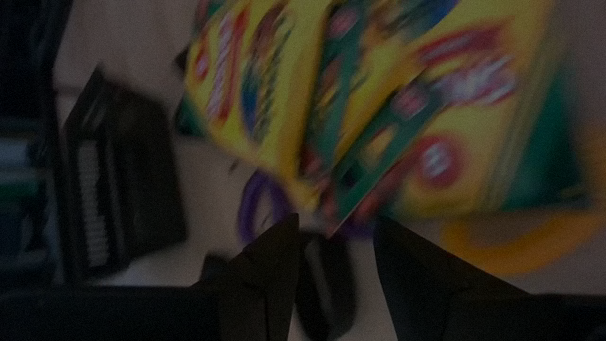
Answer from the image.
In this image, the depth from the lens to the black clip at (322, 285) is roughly 0.135 meters.
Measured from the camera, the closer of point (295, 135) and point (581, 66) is point (581, 66).
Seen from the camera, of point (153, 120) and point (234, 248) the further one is point (153, 120).
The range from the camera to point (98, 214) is 0.278 meters.
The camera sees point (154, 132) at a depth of 0.247 meters.
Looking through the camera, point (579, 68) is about 0.093 meters away.
